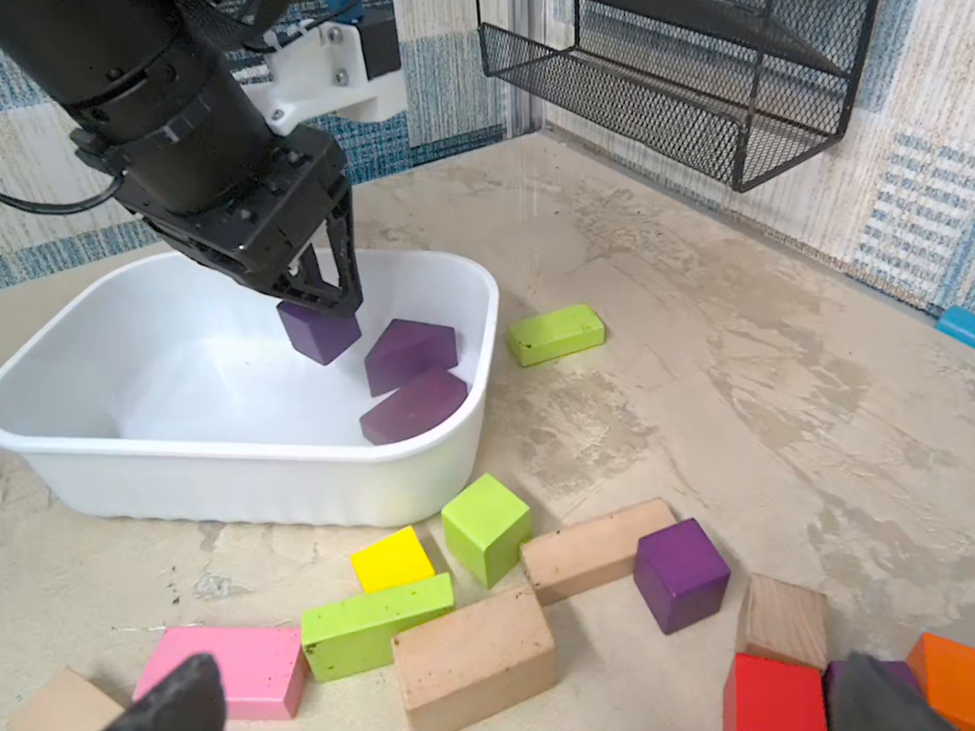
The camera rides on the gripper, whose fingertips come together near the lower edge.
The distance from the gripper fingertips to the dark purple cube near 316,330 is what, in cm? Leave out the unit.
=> 28.0
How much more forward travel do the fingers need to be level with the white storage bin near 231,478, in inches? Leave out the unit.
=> 6.6
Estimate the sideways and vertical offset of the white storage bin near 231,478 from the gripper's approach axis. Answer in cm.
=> left 14.1 and down 9.0
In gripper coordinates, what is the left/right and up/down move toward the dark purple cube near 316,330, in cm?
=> left 12.1 and down 5.6
